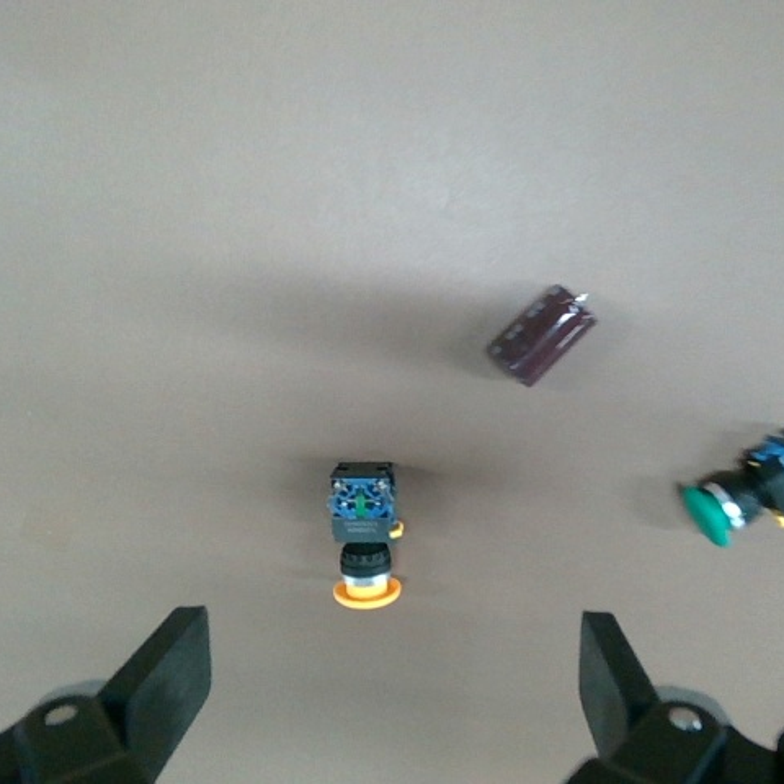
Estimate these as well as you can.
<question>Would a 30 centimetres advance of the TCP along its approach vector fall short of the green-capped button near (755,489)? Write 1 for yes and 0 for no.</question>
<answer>0</answer>
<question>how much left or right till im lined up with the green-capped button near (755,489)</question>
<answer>right 7.4 inches</answer>
